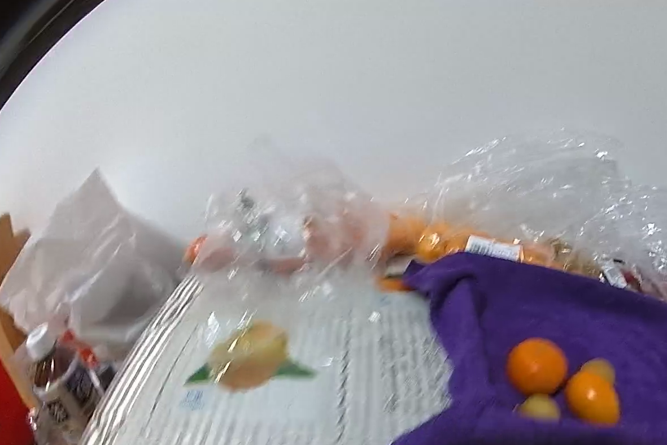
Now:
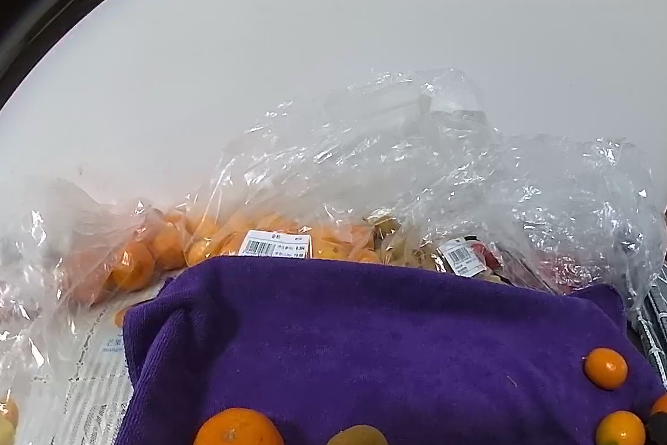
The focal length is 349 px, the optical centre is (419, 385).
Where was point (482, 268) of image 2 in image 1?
[625, 283]
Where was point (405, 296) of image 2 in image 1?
[588, 296]
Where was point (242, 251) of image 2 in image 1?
[468, 250]
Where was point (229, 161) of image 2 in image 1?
[445, 179]
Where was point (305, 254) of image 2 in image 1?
[518, 258]
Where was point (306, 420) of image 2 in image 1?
hidden
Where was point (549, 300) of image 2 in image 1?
out of view
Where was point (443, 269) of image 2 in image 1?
[603, 281]
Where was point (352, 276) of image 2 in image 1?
[557, 278]
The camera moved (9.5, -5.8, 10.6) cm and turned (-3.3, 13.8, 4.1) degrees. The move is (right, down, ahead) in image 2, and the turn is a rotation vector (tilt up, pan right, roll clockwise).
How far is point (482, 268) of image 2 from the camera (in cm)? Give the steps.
Same point in image 1: (625, 283)
Lens distortion: too large to triangulate
Depth by eye ≈ 29.0 cm
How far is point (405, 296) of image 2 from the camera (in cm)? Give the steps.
Same point in image 1: (588, 296)
Lens distortion: too large to triangulate
Depth by eye ≈ 24.0 cm
